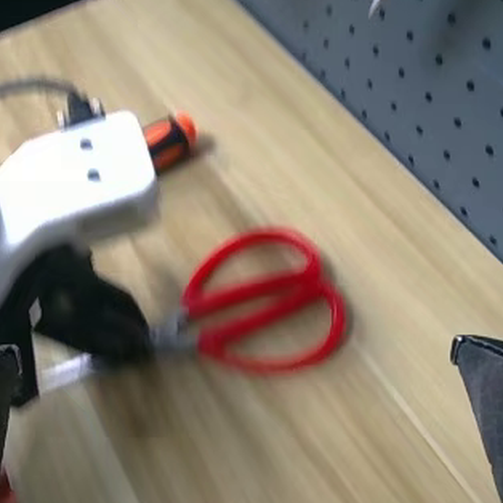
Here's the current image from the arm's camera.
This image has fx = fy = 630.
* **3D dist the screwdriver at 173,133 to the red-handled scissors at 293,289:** 5.3in
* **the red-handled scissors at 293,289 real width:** 3.5in
